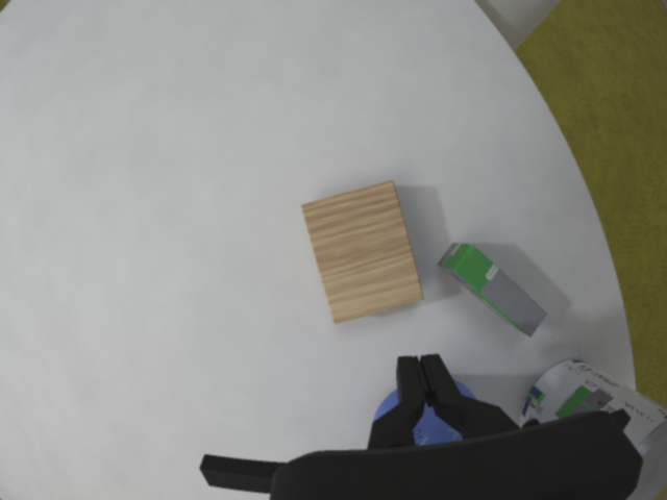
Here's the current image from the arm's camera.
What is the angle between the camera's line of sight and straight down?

4°.

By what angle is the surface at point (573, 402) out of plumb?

0°.

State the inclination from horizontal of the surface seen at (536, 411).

90°.

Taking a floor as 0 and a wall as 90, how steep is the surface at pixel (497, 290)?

0°.

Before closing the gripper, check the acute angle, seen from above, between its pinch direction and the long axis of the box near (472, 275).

38°.

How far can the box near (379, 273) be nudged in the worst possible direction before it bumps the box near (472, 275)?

1.7 centimetres.

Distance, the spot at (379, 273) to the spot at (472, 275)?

4.8 centimetres.

